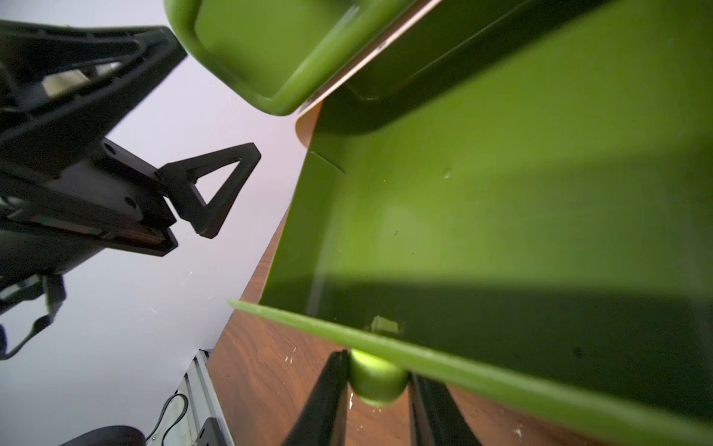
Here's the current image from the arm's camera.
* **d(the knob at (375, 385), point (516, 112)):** 0.120 metres
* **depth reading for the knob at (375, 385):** 0.081 metres
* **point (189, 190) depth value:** 0.201 metres
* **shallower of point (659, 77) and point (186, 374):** Point (659, 77)
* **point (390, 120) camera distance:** 0.172 metres
